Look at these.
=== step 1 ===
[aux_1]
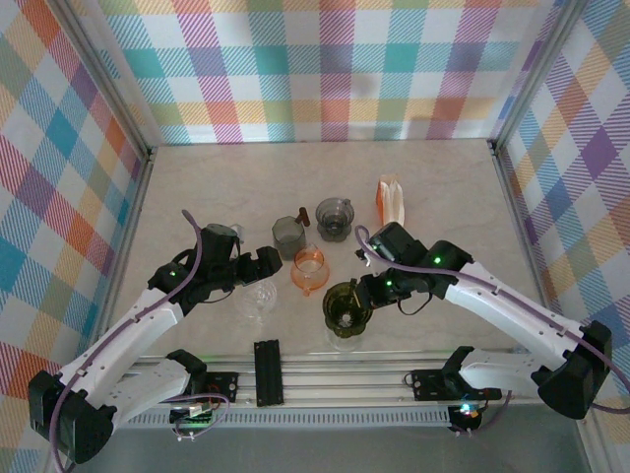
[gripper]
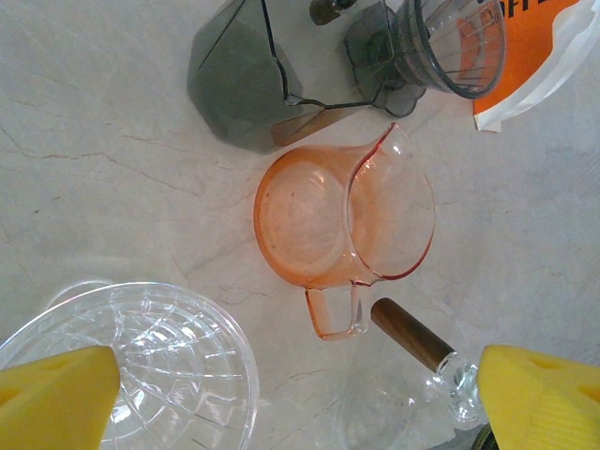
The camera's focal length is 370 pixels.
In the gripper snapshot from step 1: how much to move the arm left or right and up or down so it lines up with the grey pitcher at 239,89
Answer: 2.9cm left and 5.3cm up.
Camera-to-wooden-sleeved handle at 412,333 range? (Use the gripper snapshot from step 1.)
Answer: About 24.8cm.
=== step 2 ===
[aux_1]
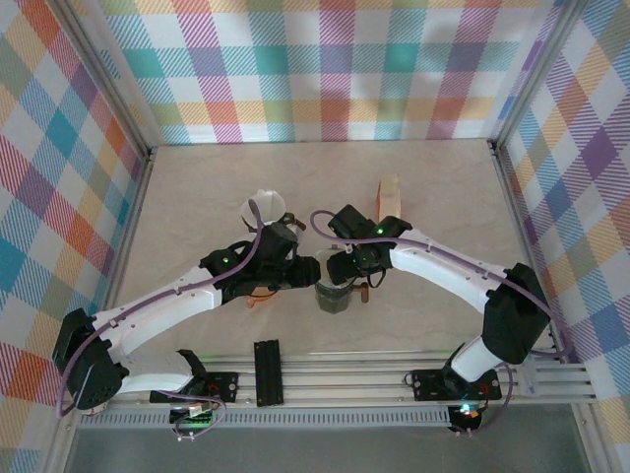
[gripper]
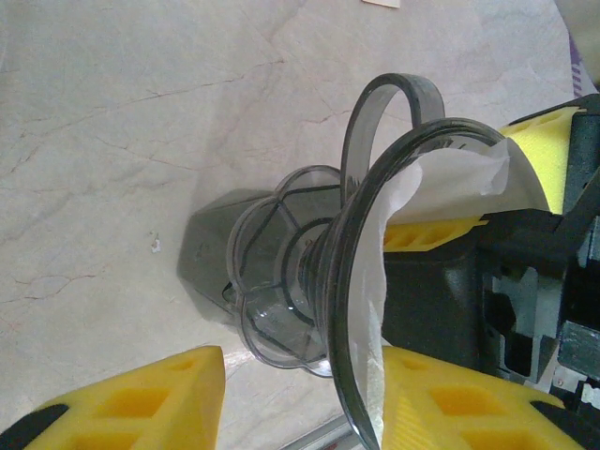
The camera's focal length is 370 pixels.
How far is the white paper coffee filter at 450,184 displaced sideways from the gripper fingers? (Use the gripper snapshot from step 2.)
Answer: About 4.6cm right.
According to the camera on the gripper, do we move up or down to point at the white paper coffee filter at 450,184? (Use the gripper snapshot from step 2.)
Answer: Should be up.
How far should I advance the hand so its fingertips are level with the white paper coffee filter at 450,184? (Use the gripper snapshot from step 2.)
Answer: Something like 3.5cm.
